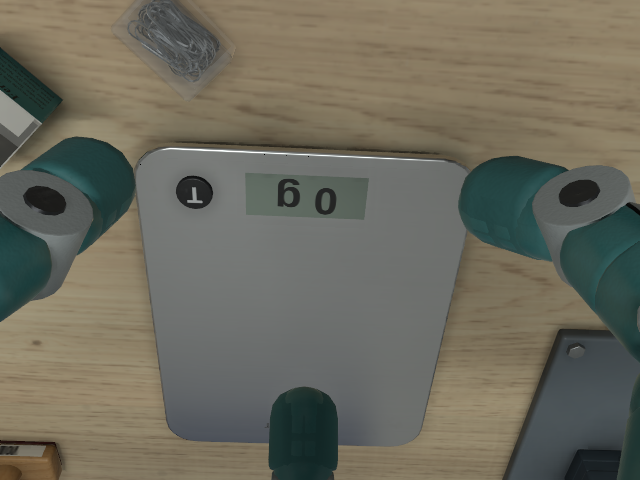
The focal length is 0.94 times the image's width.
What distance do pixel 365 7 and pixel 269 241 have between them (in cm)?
12.3

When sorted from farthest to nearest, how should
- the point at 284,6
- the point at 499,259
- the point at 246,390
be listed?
the point at 246,390 → the point at 499,259 → the point at 284,6

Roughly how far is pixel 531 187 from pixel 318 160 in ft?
0.661

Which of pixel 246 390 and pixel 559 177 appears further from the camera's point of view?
pixel 246 390

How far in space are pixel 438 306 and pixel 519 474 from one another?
18.8cm

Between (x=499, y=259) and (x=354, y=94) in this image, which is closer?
(x=354, y=94)

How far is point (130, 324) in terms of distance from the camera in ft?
1.221

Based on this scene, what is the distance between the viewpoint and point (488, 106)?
294 millimetres

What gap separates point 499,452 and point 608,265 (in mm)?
412

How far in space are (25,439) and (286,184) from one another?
0.960 feet

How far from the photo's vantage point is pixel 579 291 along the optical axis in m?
0.083

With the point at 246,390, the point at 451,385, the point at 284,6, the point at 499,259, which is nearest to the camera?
the point at 284,6

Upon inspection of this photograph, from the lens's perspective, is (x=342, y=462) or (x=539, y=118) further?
(x=342, y=462)

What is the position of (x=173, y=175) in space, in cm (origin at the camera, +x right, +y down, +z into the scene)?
(-7.1, -3.1, 29.3)

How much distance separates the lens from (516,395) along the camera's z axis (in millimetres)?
412

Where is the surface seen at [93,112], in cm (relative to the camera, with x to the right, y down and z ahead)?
(-11.0, -6.2, 29.4)

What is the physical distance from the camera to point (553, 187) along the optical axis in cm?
9.1

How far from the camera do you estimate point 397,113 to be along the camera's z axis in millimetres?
295

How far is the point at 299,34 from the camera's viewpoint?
0.274 meters

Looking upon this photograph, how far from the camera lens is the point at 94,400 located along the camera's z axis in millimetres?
411

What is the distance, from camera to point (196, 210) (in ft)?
1.000

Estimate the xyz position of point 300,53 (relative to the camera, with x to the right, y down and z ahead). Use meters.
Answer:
(-0.009, -0.086, 0.278)
